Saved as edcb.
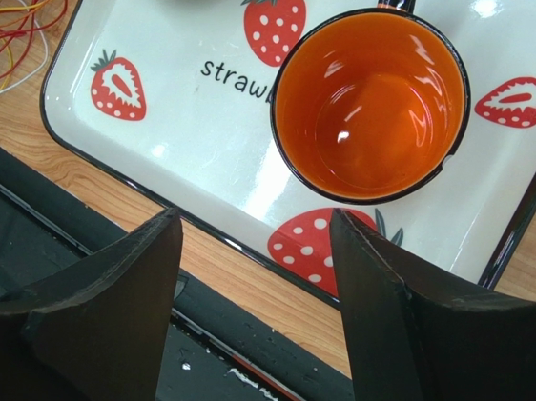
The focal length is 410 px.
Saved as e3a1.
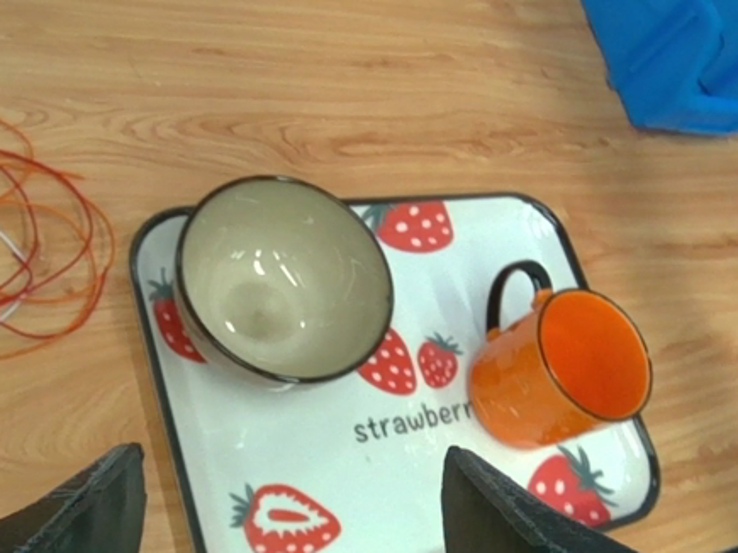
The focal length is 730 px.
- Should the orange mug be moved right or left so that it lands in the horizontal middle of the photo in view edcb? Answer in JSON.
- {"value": "left"}
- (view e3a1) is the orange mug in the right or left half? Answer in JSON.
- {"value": "right"}
